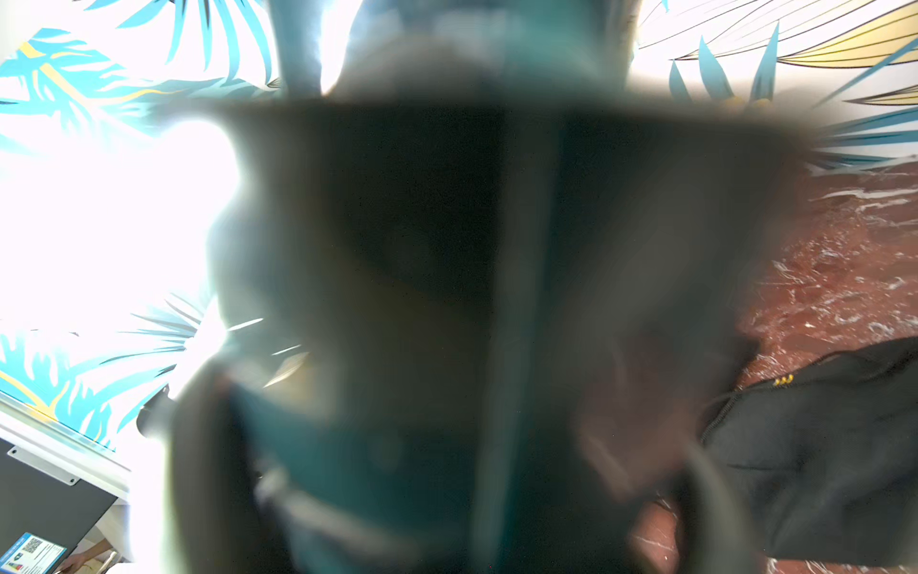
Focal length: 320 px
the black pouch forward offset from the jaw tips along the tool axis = 4.5 inches
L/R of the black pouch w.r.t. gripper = Right
